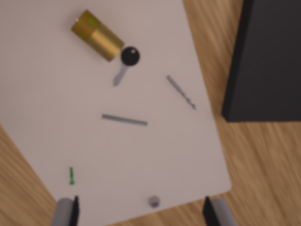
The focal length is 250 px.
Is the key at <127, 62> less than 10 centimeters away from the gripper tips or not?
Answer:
No
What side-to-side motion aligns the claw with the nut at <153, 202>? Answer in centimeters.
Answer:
4.1 centimeters right, approximately.
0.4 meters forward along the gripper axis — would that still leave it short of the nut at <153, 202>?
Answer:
No
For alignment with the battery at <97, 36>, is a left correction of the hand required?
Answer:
Yes
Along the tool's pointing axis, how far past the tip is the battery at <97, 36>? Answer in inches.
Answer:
Around 6.6 inches forward.
